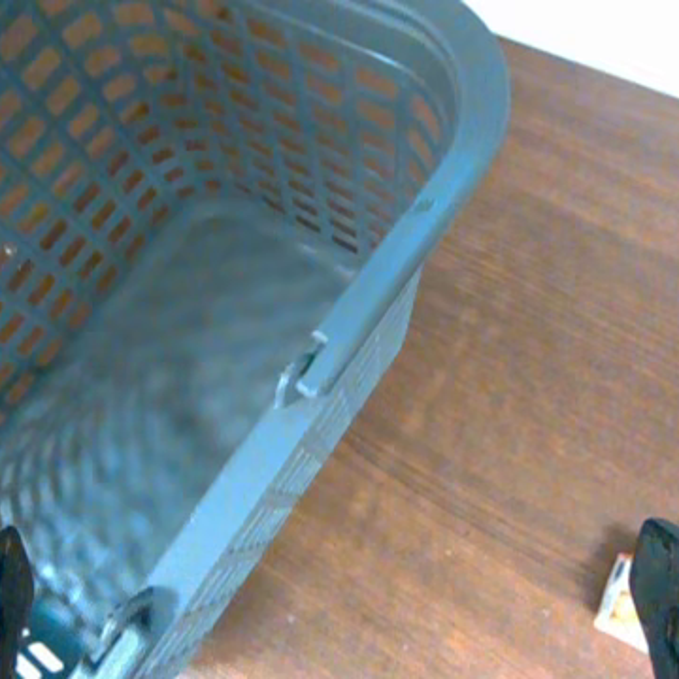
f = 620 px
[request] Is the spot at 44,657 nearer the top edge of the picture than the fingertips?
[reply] no
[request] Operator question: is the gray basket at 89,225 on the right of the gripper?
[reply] no
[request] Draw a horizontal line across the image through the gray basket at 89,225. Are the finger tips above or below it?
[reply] below
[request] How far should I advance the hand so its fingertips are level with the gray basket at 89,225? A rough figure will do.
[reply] 38 cm
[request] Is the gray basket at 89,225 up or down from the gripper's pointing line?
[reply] down
